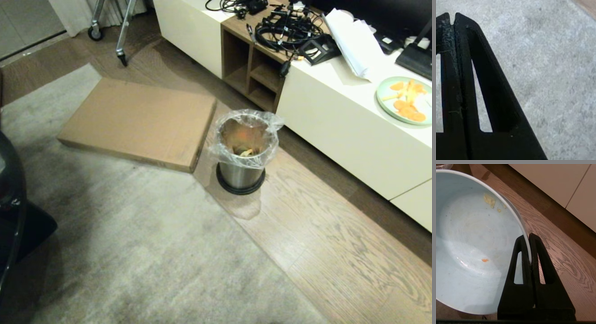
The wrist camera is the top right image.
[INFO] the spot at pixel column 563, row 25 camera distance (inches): 33.3
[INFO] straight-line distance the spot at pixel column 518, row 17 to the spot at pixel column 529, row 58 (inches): 4.0
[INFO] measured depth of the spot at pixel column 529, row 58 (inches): 31.5
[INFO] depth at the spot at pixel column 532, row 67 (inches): 31.3
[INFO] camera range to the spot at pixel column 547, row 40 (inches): 32.4
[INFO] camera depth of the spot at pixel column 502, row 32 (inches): 31.6
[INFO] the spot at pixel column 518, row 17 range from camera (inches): 32.5
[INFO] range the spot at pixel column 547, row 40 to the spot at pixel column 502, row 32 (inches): 4.0
